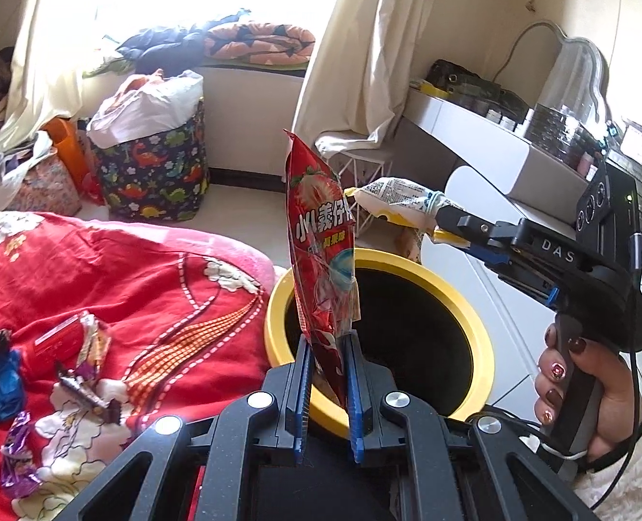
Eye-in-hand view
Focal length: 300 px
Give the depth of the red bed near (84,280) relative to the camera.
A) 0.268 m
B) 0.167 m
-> A)
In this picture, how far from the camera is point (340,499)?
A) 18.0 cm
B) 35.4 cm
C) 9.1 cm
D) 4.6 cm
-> A)
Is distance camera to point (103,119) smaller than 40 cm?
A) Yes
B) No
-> B)
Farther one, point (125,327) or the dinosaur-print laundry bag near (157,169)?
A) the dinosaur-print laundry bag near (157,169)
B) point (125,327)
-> A)
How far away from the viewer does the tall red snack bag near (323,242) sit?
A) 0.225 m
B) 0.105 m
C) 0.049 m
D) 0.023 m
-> B)
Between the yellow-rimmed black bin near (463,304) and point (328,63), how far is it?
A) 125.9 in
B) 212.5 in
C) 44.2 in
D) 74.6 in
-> C)
